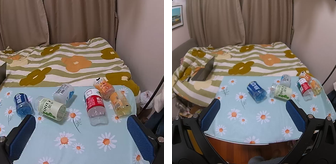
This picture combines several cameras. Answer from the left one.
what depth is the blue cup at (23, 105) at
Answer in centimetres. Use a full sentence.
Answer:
The estimated depth of the blue cup at (23, 105) from the camera is 35.8 cm.
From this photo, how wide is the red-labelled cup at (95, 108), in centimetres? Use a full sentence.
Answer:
In reality, the red-labelled cup at (95, 108) is 6.1 cm wide.
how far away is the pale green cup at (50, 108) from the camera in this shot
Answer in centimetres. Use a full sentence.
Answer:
From the viewpoint of this photo, the pale green cup at (50, 108) is 34.9 cm away.
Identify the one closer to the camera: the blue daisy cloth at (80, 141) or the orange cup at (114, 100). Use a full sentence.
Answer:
From the camera's viewpoint, the closer of the blue daisy cloth at (80, 141) and the orange cup at (114, 100) is the blue daisy cloth.
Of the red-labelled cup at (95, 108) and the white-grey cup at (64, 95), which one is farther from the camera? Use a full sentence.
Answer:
Seen from the camera, of the white-grey cup at (64, 95) and the red-labelled cup at (95, 108) the further one is the white-grey cup.
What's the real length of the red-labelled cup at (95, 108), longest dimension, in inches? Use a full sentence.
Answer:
The maximum extent of the red-labelled cup at (95, 108) is roughly 5.3 in.
